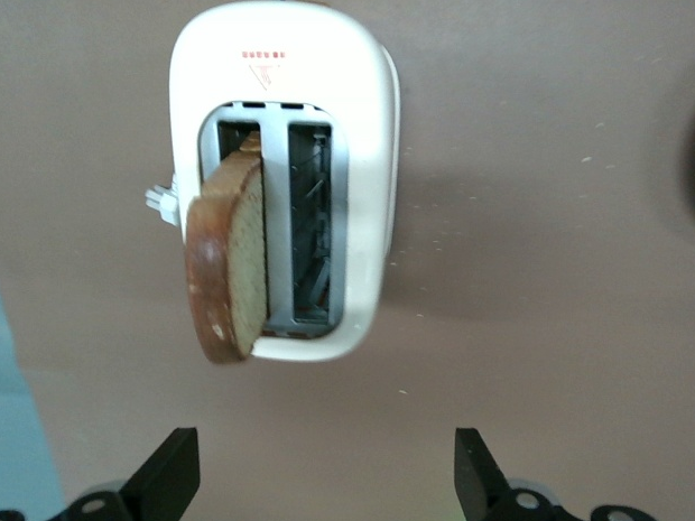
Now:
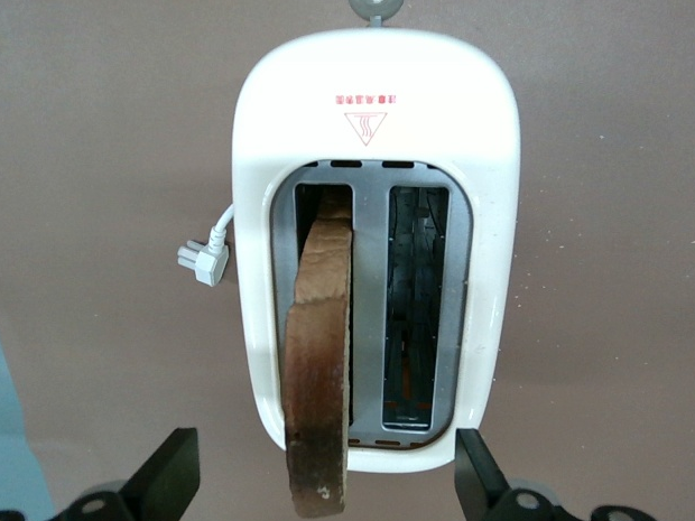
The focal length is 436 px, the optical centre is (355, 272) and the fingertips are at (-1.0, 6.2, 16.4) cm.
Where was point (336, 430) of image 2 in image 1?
[222, 278]
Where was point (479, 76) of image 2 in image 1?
[348, 39]
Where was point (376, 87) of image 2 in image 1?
[271, 45]
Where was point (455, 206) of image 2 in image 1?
[336, 139]
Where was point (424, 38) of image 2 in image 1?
[309, 9]
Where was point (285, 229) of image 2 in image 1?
[211, 157]
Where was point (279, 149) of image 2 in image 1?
[203, 93]
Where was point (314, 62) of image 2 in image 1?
[226, 25]
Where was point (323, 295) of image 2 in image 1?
[221, 192]
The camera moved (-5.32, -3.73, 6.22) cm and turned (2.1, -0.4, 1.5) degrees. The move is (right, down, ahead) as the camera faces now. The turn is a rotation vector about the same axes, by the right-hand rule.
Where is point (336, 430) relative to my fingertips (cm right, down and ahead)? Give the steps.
Same point in image 1: (222, 278)
Lens distortion: small
Corrected for the turn = (222, 278) rotated by (-2.1, 0.4, -1.5) degrees = (226, 297)
Shift in y = 297 - 430 = -133 px
Pixels from centre = 297 - 272 = 25 px
Depth = (focal length · move down - pixels from centre · move ahead) / shift = (436 · (-3.73) - 25 · 6.22) / (-133) = (-1626.28 - 155.5) / (-133) = -1781.78 / (-133) = 13.4 cm
Right of the camera = (x - centre x) · depth / focal length = (336 - 355) · 13.4 / 436 = -0.6 cm
Down from the camera = (y - centre y) · depth / focal length = (430 - 272) · 13.4 / 436 = 4.9 cm
From the fingertips = (right, down, depth) - fingertips = (-0.6, 4.9, 13.4) - (-1.0, 6.2, 16.4) = (0.4, -1.3, -3.0) cm
Would the fingertips close on that exact spot? maybe
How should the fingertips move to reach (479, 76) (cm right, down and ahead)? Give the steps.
Same point in image 1: (348, 39)
Lens distortion: small
Corrected for the turn = (348, 39) rotated by (-2.1, 0.4, -1.5) degrees = (345, 59)
Shift in x = 345 - 479 = -134 px
Pixels from centre = 345 - 355 = -10 px
Depth = (focal length · move right - pixels from centre · move ahead) / shift = (436 · (-5.32) - (-10) · 6.22) / (-134) = (-2319.52 - (-62.2)) / (-134) = -2257.32 / (-134) = 16.8 cm
Right of the camera = (x - centre x) · depth / focal length = (479 - 355) · 16.8 / 436 = 4.8 cm
Down from the camera = (y - centre y) · depth / focal length = (76 - 272) · 16.8 / 436 = -7.6 cm
From the fingertips = (right, down, depth) - fingertips = (4.8, -7.6, 16.8) - (-1.0, 6.2, 16.4) = (5.8, -13.8, 0.4) cm
Would the fingertips close on that exact spot? no
